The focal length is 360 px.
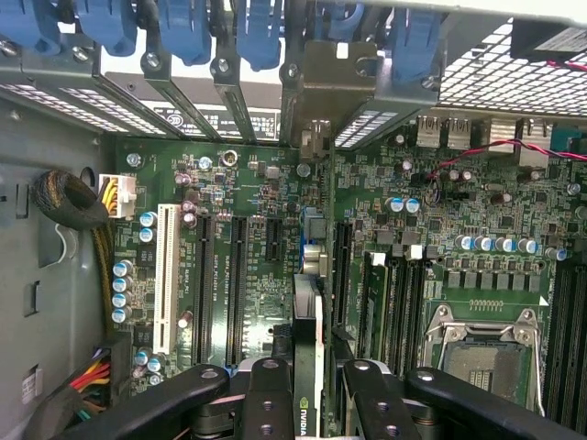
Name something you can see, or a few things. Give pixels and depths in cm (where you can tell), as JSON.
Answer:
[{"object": "gpu", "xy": [308, 315]}, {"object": "motherboard", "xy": [459, 192], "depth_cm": 21.8}]

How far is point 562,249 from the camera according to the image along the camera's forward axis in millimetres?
224

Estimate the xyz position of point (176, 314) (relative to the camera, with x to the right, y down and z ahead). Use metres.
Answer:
(-0.069, 0.054, 0.213)

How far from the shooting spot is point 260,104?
0.134 metres

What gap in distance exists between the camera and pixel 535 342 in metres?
0.228

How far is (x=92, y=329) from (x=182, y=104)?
14.7cm

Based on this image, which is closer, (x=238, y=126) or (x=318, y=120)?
(x=318, y=120)

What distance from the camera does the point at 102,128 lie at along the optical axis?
7.42 inches

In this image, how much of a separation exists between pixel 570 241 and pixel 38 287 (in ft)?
0.976

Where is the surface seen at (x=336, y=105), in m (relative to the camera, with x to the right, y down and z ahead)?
(0.014, -0.038, 0.117)

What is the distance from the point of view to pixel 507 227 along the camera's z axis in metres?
0.224

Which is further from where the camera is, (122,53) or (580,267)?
(580,267)

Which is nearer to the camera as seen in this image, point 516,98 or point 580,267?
point 516,98

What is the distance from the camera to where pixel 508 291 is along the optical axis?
226 millimetres

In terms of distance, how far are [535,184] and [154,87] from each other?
22.5 centimetres

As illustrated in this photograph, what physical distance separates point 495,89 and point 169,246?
17.9 centimetres

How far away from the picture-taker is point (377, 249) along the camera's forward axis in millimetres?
221

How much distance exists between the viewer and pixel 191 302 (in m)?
0.216
